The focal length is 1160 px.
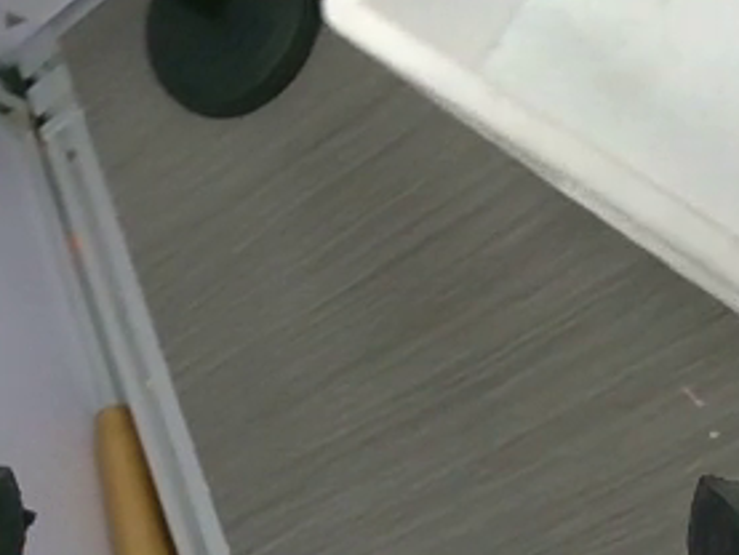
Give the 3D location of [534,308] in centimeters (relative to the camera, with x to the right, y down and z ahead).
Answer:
(7.5, 1.4, 52.1)

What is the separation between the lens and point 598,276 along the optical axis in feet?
1.672

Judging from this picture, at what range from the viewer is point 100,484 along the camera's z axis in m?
0.652

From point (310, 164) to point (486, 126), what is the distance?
1.138 feet

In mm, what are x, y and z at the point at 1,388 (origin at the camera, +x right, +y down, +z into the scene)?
(-201, 61, 627)

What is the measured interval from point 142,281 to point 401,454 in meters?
0.189

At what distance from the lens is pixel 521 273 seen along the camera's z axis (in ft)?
1.732

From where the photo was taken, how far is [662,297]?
0.493 m

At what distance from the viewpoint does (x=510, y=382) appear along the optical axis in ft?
1.707

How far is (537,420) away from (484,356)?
1.56 inches

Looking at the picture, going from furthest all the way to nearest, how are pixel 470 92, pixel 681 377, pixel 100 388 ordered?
pixel 100 388 → pixel 681 377 → pixel 470 92

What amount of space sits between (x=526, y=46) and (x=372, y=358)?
10.45 inches

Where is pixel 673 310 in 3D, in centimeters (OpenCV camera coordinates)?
(12.9, 1.5, 49.0)

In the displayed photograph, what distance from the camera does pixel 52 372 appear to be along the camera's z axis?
667mm

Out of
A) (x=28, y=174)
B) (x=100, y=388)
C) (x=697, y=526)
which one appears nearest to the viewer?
(x=697, y=526)

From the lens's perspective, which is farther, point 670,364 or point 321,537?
point 321,537

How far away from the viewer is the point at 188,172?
637 millimetres

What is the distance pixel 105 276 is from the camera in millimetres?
673

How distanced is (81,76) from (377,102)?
208 mm

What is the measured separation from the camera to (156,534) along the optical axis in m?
0.623

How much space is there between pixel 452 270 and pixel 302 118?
12.3 cm

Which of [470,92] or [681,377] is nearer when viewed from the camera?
[470,92]

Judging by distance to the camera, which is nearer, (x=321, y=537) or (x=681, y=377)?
(x=681, y=377)
